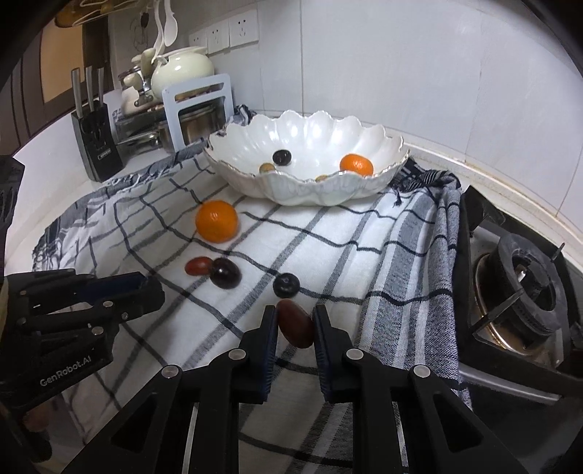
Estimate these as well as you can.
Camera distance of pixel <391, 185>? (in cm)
29.3 cm
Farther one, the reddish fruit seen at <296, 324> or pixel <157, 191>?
pixel <157, 191>
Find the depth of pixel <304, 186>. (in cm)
20.0 cm
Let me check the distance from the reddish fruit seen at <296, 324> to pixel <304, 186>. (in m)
0.130 m
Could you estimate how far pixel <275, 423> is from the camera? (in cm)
11.2 cm
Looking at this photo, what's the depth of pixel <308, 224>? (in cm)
24.4 cm
